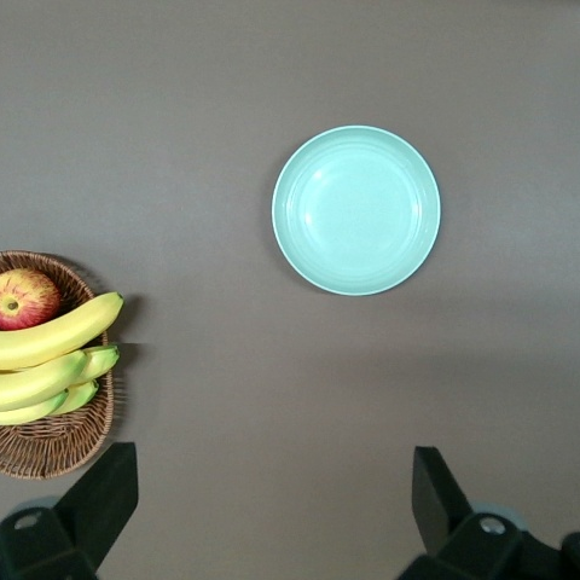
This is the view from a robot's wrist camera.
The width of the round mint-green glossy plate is 0.197 metres.
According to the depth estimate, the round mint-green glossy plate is 0.571 metres from the camera.
